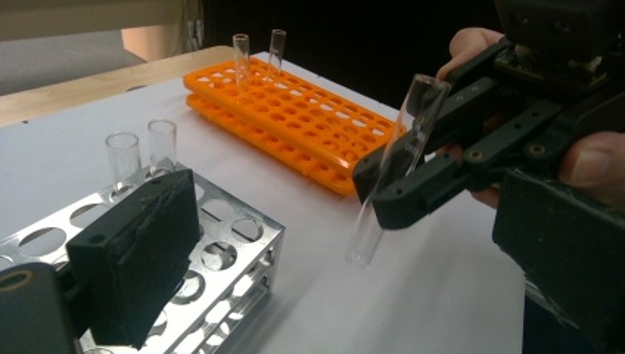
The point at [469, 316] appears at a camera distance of 25.6 centimetres.
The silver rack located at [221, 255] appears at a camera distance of 17.5 centimetres.
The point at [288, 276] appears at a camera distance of 25.3 centimetres.
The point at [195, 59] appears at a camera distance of 57.4 centimetres.
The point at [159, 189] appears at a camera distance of 7.8 centimetres.
